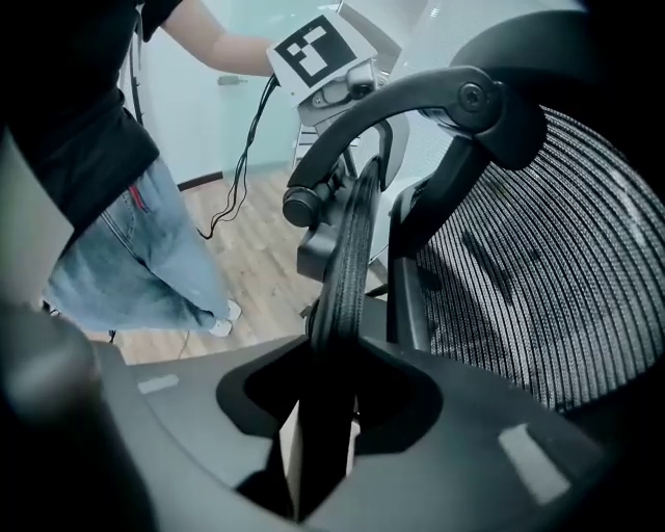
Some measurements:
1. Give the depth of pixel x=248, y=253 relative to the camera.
approximately 109.3cm
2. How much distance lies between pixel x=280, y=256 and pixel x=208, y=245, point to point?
approximately 57.0cm
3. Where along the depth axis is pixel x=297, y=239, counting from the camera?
approximately 129.4cm
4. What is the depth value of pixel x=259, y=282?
approximately 101.8cm
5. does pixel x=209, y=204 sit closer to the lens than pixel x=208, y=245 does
no
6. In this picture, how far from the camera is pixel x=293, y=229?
approximately 133.5cm
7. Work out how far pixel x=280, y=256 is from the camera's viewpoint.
approximately 116.7cm
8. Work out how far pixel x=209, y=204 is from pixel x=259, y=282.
approximately 92.9cm
